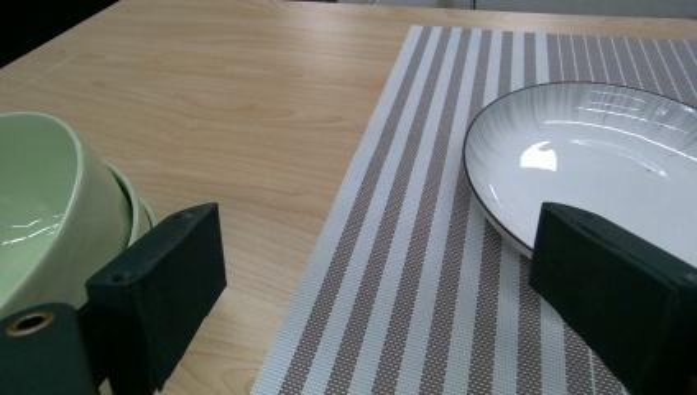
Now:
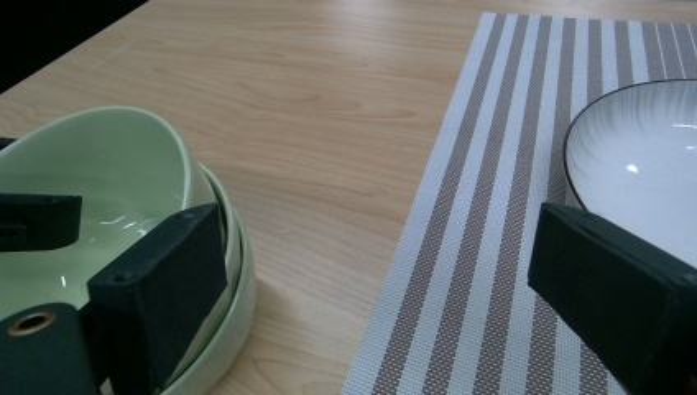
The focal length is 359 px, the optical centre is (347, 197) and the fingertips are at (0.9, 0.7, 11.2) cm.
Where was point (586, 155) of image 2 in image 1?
[487, 149]
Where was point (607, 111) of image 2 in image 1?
[506, 109]
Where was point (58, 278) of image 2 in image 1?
out of view
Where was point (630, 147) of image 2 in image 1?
[527, 141]
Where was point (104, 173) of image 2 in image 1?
[17, 179]
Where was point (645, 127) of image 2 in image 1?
[539, 123]
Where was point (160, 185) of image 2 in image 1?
[62, 188]
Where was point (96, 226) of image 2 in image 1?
[8, 229]
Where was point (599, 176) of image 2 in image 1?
[498, 168]
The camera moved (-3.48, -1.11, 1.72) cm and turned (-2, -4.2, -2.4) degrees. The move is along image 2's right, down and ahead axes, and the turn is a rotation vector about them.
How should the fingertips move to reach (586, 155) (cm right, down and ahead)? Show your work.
In image 1: (487, 149)
Lens distortion: small
Without the rotation = (487, 149) rotated by (2, 4.2, 2.4) degrees = (521, 141)
Disparity in x = 521 - 586 = -65 px
Pixels from centre = 521 - 347 = 174 px
Depth = (focal length * move right - pixels from centre * move ahead) / disparity = (359 * (-3.48) - 174 * 1.72) / (-65) = (-1249.32 - 299.28) / (-65) = -1548.6 / (-65) = 23.8 cm
Right of the camera ≈ 16.0 cm
Down from the camera ≈ -2.8 cm
From the fingertips = (right, down, depth) - fingertips = (16.0, -2.8, 23.8) - (0.9, 0.7, 11.2) = (15.1, -3.5, 12.6) cm
Is that point where the fingertips would close? no
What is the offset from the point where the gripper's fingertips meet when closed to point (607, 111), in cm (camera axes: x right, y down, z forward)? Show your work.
In image 1: (506, 109)
Lens distortion: small
Without the rotation = (506, 109) rotated by (2, 4.2, 2.4) degrees = (544, 100)
Disparity in x = 544 - 607 = -63 px
Pixels from centre = 544 - 347 = 197 px
Depth = (focal length * move right - pixels from centre * move ahead) / disparity = (359 * (-3.48) - 197 * 1.72) / (-63) = (-1249.32 - 338.84) / (-63) = -1588.16 / (-63) = 25.2 cm
Right of the camera ≈ 18.5 cm
Down from the camera ≈ -6.1 cm
From the fingertips = (right, down, depth) - fingertips = (18.5, -6.1, 25.2) - (0.9, 0.7, 11.2) = (17.6, -6.8, 14.0) cm
Is that point where the fingertips would close? no
